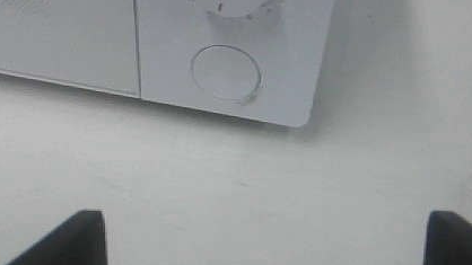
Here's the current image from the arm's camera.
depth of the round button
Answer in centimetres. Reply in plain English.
It's about 28.8 centimetres away.

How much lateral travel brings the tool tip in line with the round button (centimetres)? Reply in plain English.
Roughly 1.8 centimetres left.

